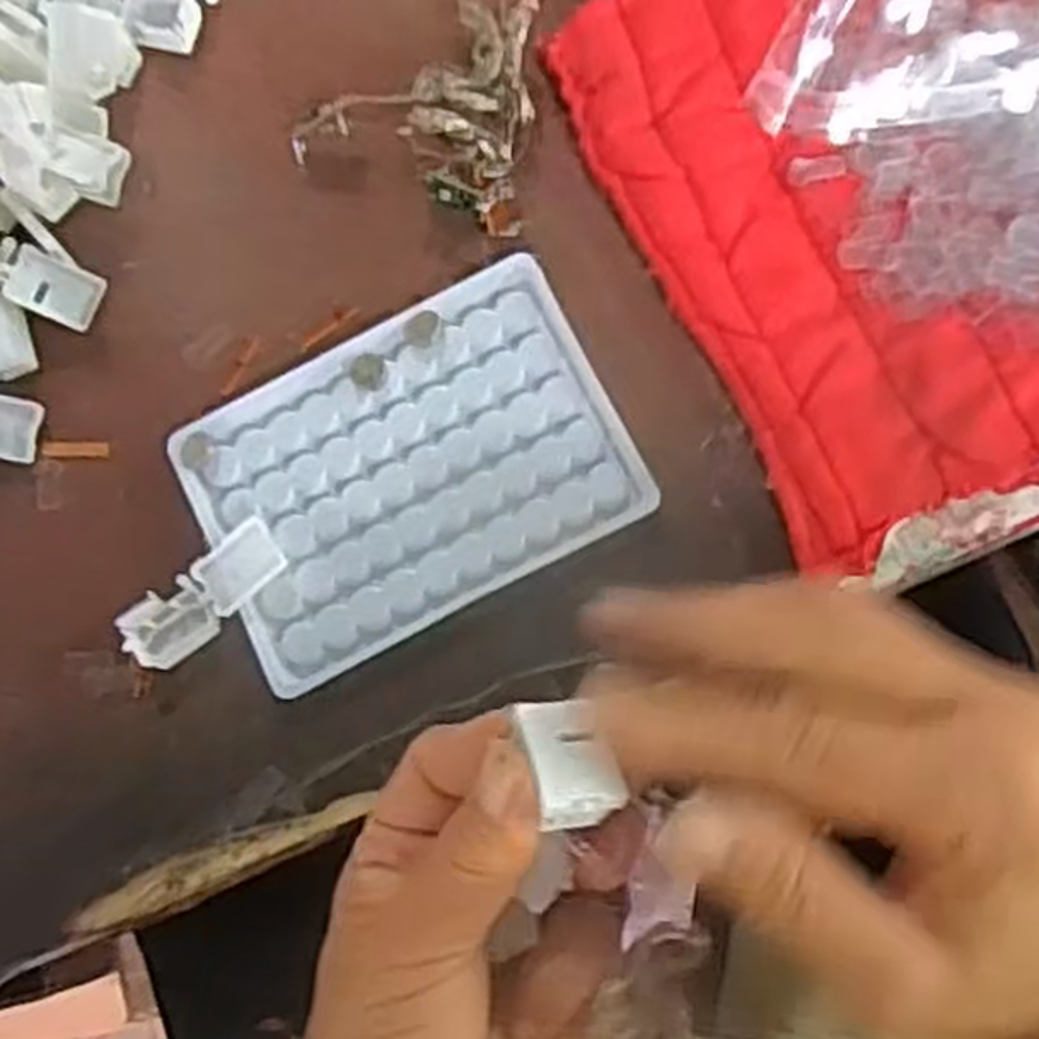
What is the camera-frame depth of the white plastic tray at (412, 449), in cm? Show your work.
Edges: (238, 613), (619, 415)
Actual span parallel to the image plane ≈ 13.2 cm
Span in the image = √((619 - 238)² + (613 - 415)²) = 429 px
Focal length ≈ 1210 px
Distance from the camera = focal length · actual span / span in the image = 1210 · 13.2 / 429 = 37.2 cm
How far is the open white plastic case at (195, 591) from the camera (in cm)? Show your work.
Edges: (128, 657), (278, 543)
Actual span parallel to the image plane ≈ 5.8 cm
Span in the image = √((278 - 128)² + (657 - 543)²) = 188 px
Distance from the camera = focal length · actual span / span in the image = 1210 · 5.8 / 188 = 37.3 cm
